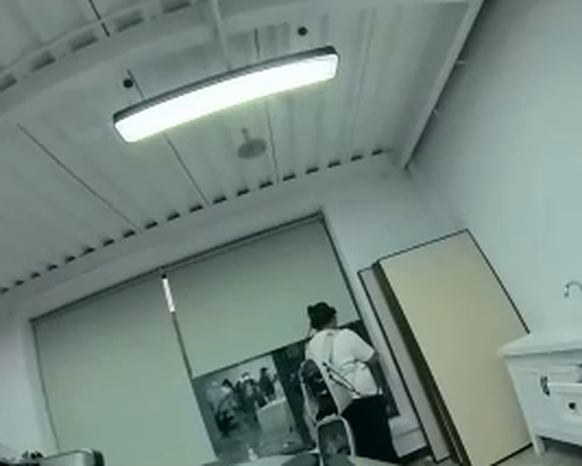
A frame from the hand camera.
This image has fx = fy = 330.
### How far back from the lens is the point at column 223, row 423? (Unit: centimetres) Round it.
270

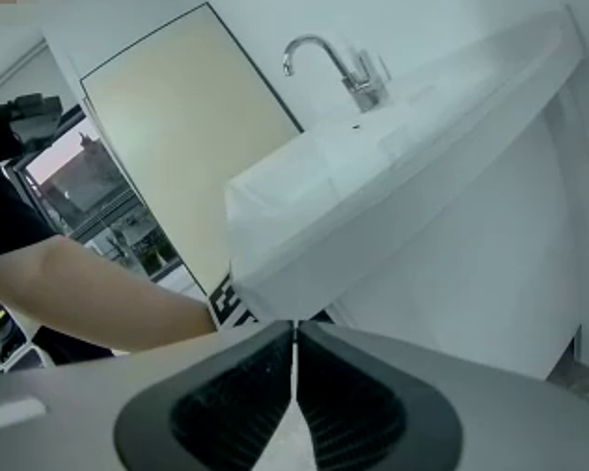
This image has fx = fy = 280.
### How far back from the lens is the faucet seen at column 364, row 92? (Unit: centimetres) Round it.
65

